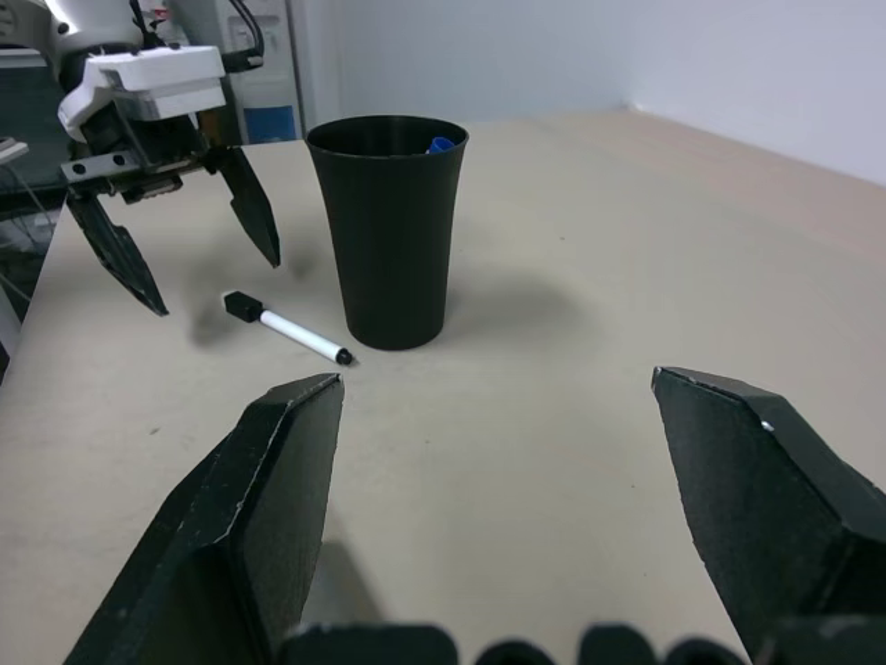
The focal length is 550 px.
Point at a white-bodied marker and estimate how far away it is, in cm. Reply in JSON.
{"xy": [241, 305], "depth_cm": 31.3}
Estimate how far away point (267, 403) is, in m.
0.079
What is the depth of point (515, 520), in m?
0.206
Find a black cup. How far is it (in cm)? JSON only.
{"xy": [370, 218], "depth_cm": 24.6}
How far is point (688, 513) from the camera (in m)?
0.089
